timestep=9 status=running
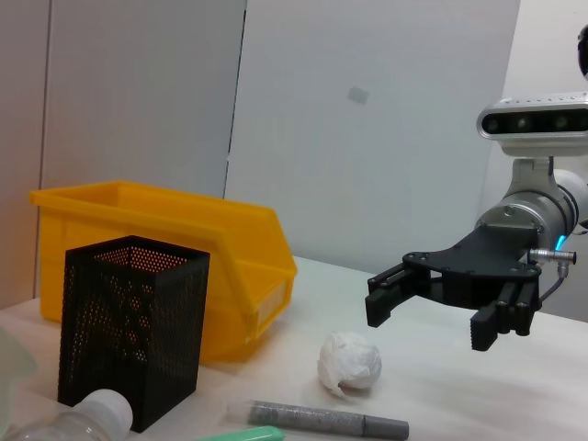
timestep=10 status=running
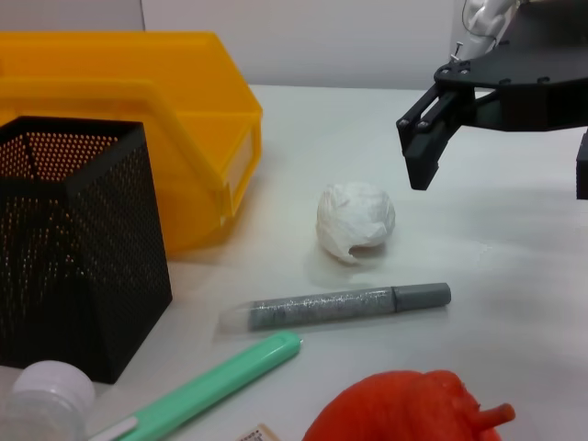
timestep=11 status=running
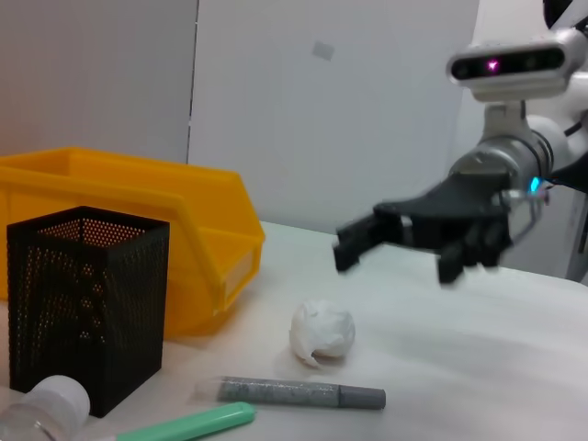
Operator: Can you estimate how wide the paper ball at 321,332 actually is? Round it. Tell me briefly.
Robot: Just about 2 in.
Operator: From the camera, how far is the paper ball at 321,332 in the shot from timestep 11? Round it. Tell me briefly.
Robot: Close to 17 in.
